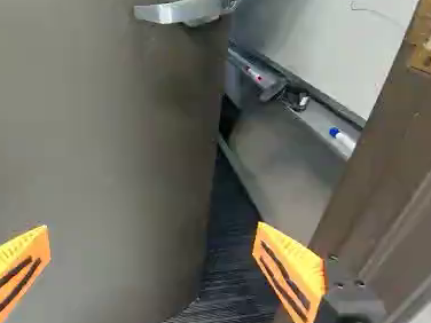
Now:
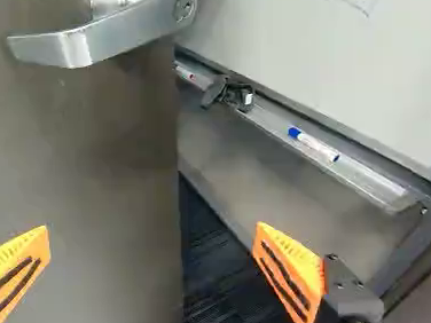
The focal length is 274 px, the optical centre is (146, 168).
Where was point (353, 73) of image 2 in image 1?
hidden
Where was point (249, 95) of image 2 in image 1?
[305, 98]
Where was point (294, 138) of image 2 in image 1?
[332, 136]
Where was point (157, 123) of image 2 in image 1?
[208, 84]
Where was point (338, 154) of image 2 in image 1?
hidden
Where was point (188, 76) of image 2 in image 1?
[256, 77]
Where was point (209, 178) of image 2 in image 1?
[259, 178]
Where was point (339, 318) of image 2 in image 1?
on the gripper
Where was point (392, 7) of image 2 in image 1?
hidden
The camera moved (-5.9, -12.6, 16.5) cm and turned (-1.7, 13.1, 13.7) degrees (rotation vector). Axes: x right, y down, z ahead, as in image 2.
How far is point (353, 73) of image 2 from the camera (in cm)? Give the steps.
Same point in image 1: hidden, so can't triangulate
Estimated depth ≈ 48.5 cm
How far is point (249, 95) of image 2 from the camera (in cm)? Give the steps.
Same point in image 1: (305, 98)
Lens distortion: small
Without the rotation = (305, 98) rotated by (1.7, -13.1, -13.7) degrees = (212, 70)
Parallax in x = 212 - 249 = -37 px
Pixels from centre = 212 - 146 = 66 px
Depth = (focal length · move right - pixels from centre · move ahead) / parallax = (274 · (-5.9) - 66 · 16.5) / (-37) = (-1616.6 - 1089) / (-37) = -2705.6 / (-37) = 73.1 cm
